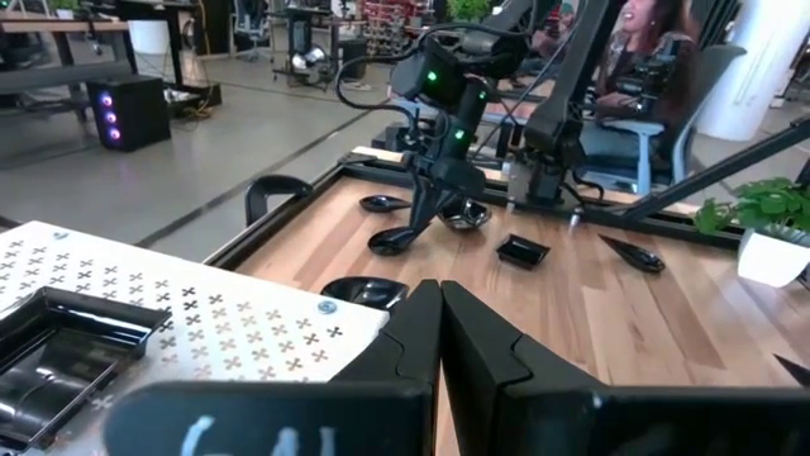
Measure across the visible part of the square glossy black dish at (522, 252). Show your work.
True size ≈ 5.7 cm
Opposite edges: (501, 244), (540, 259)
Size in pixels = √((540 - 501)² + (259 - 244)²) = 42 px
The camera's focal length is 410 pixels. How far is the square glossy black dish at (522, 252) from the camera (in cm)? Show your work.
Distance = focal length × true size / size in pixels = 410 × 5.7 / 42 = 55.6 cm
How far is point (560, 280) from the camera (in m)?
0.533
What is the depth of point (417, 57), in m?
0.491
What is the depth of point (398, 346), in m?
0.068
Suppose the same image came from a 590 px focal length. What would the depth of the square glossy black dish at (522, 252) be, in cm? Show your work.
Distance = focal length × true size / size in pixels = 590 × 5.7 / 42 = 80.1 cm
